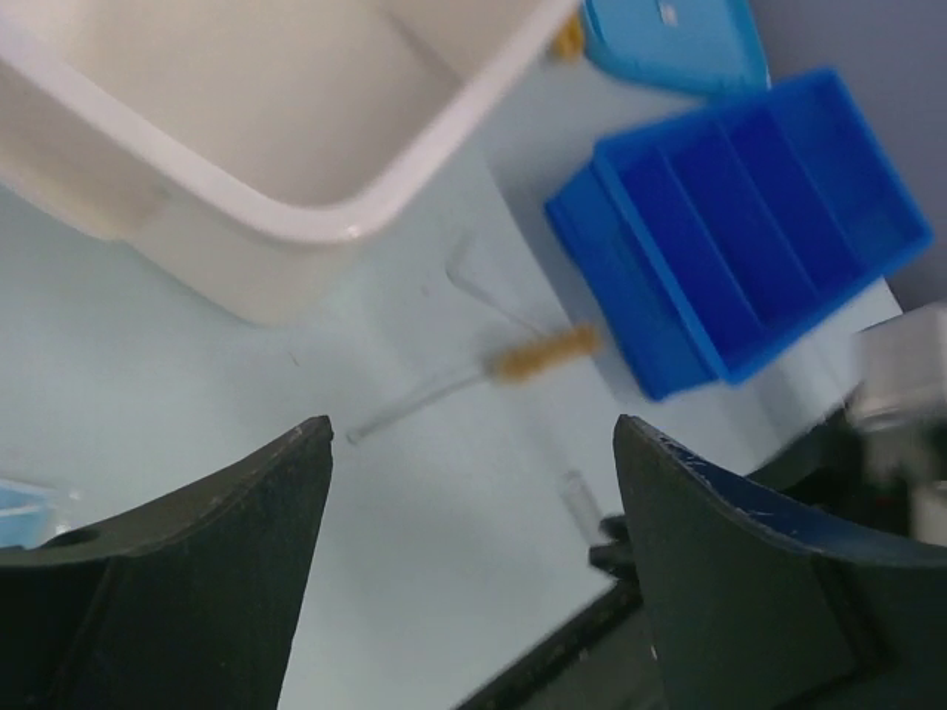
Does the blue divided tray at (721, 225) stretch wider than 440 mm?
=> nope
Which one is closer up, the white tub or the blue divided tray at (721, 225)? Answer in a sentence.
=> That's the white tub.
